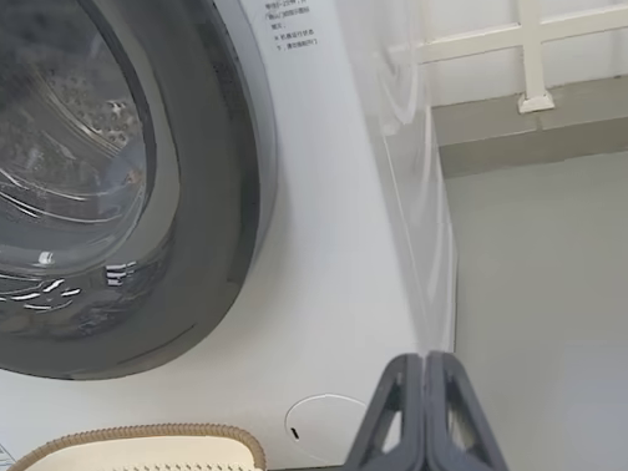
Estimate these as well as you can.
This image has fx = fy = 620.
Prompt: Say how much deeper the surface at x=28, y=413 sits than the surface at x=334, y=227.
A. 44.0 cm
B. 20.2 cm
C. 96.0 cm
Response: B.

Prompt: At what distance from the camera does the surface at x=577, y=449 appear?
A. 110.8 cm
B. 57.0 cm
Response: B.

Prompt: What's the depth to the surface at x=233, y=187?
A. 378.8 cm
B. 41.8 cm
C. 181.7 cm
D. 87.2 cm
Response: B.

